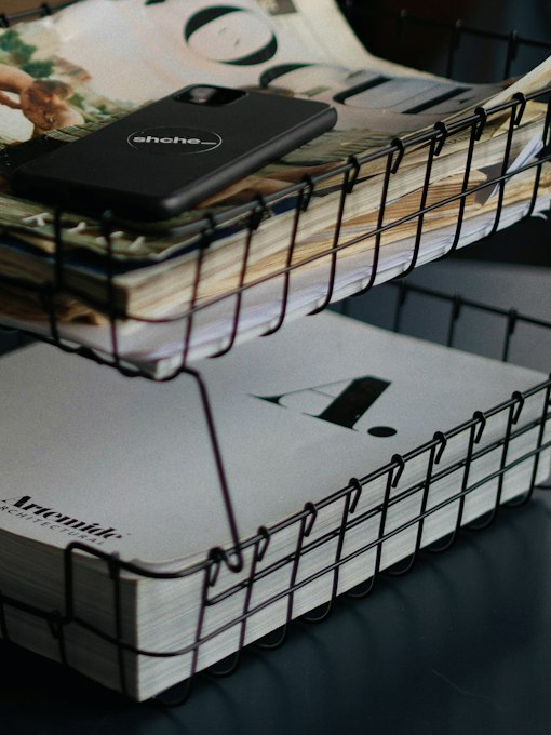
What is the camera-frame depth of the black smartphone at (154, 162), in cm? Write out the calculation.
Opposite edges: (11, 189), (336, 113)
True span across the line of sight ≈ 12.9 cm
Span in the image = √((336 - 11)² + (189 - 113)²) = 334 px
Focal length ≈ 3510 px
Depth = focal length × true span / span in the image = 3510 × 12.9 / 334 = 135.6 cm
